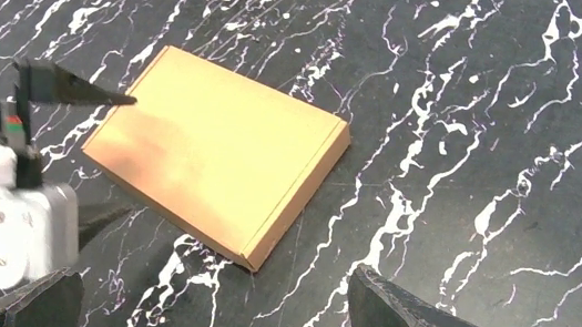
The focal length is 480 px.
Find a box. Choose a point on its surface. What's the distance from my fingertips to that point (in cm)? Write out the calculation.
Where the fingertips would meet: pixel (211, 279), depth ≈ 14.9 cm
Box: pixel (221, 150), depth ≈ 38.8 cm
Forward = object depth - fingertip depth = 38.8 - 14.9 = 23.9 cm
Right of the fingertips ≈ -0.5 cm
Down from the fingertips ≈ -7.6 cm
Distance = √(forward² + right² + down²) = √(23.9² + (-0.5)² + (-7.6)²) = 25.1 cm
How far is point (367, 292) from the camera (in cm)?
12.9
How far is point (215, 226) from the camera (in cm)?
36.1
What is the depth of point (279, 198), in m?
0.354
